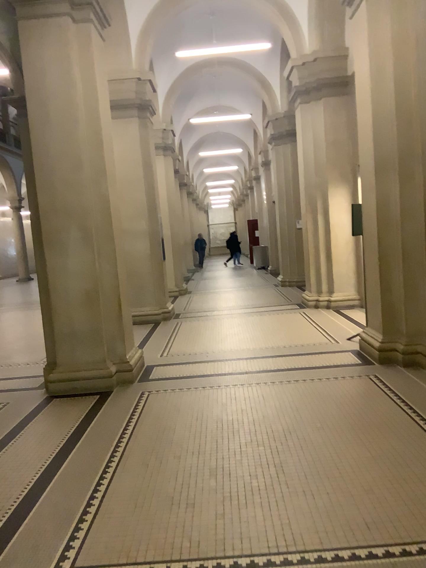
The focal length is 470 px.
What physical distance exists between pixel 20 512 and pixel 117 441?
991mm

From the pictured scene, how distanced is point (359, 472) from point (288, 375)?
2.04 m

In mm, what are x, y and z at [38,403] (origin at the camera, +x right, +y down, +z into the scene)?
(-1731, 1251, 4660)

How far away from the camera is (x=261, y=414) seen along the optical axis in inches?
156

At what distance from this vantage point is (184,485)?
9.61 ft

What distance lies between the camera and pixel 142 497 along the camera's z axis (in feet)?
9.32

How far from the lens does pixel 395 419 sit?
144 inches

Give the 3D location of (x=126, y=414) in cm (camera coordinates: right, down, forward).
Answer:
(-77, 124, 423)

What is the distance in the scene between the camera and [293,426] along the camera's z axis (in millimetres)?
3695

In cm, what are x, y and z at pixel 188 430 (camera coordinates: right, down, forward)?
(-19, 123, 379)

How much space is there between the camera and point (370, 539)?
90.9 inches

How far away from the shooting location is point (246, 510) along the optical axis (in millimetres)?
2621

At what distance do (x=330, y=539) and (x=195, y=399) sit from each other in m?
2.29

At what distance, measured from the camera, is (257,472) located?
119 inches

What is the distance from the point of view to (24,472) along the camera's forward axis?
10.8 ft
